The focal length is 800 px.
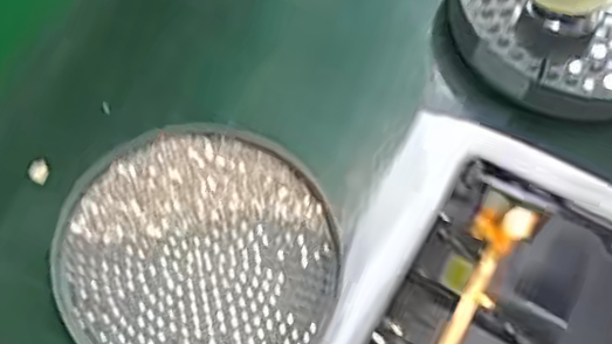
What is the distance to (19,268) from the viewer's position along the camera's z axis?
324 mm

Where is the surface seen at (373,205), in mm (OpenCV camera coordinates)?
(29, 14, 348)

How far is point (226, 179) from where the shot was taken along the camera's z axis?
34.0 centimetres

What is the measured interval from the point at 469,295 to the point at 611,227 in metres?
0.069

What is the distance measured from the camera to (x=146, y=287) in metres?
0.319

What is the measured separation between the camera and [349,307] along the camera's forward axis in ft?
1.063

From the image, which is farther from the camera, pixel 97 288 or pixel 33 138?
pixel 33 138

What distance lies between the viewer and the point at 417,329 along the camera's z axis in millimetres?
326

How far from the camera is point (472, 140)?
0.362m

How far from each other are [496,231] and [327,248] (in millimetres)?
72

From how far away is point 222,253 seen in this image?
32.8 cm

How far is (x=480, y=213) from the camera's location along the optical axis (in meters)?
0.348

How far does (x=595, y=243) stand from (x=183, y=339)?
17.6 cm

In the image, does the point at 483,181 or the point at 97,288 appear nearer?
the point at 97,288

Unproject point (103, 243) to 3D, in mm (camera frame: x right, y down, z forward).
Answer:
(-83, 30, 323)

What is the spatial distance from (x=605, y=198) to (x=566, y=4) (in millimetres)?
111

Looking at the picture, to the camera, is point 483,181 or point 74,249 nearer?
point 74,249

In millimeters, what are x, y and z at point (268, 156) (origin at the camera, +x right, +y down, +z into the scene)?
(-16, -7, 345)

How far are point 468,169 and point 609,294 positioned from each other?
7.4 centimetres

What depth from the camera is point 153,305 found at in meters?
0.315

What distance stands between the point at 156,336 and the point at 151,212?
0.171 feet
